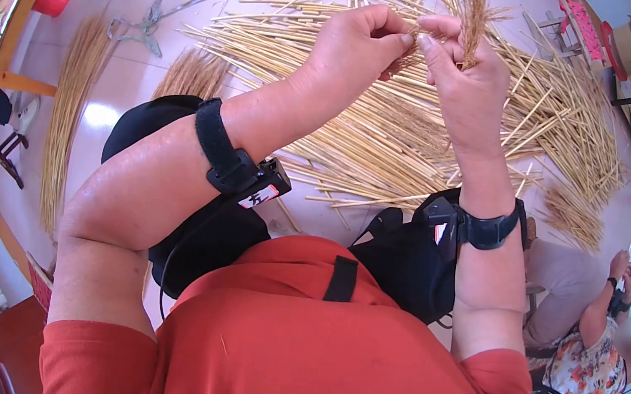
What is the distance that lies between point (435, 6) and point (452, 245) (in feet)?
2.396

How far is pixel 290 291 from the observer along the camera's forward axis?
0.861 ft

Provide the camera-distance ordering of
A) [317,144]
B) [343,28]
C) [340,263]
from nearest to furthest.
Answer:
[343,28] → [340,263] → [317,144]

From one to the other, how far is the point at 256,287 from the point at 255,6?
70.5 centimetres

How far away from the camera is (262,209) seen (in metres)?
0.662

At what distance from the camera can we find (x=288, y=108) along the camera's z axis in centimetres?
17.1

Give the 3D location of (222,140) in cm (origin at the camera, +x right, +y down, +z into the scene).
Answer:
(-6.7, -4.0, 17.1)

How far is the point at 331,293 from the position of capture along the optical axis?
27.7 centimetres

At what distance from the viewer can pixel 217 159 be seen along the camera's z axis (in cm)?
17.5

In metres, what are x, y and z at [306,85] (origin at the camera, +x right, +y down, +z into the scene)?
(-0.007, -0.079, 0.171)

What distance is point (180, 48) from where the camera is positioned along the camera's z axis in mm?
569

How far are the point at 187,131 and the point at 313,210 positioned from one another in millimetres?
510

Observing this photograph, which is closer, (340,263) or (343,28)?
(343,28)

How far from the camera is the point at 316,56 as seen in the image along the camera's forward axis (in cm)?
17.1

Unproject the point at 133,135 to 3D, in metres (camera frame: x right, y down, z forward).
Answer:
(-0.193, -0.061, 0.216)

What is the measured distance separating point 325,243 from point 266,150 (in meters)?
0.228

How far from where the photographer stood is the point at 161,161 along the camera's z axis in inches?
6.29

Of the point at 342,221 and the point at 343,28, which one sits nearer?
the point at 343,28

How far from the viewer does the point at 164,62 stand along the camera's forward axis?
0.583m

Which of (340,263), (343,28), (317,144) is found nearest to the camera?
(343,28)

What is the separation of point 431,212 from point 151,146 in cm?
25.8

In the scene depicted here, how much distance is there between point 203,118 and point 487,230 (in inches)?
10.62

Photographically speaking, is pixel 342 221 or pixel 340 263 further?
pixel 342 221
